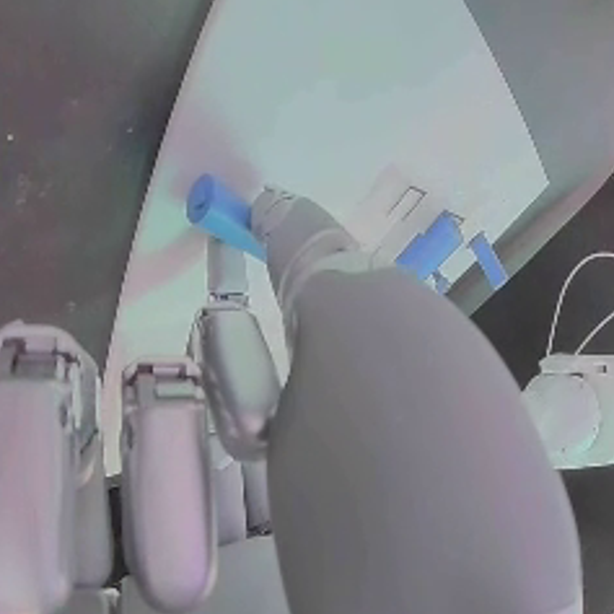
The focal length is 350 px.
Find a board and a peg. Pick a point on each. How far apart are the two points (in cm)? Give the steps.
Board: at (343, 45), depth ≈ 10.2 cm
Peg: at (224, 213), depth ≈ 11.5 cm
Offset across the image ≈ 5.9 cm
Depth offset = 11.5 - 10.2 = 1.3 cm
Distance = √(offset across the image² + depth offset²) = √(5.9² + 1.3²) = 6.0 cm
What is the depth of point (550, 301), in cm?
65.2
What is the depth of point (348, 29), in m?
0.098
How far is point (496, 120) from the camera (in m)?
0.179
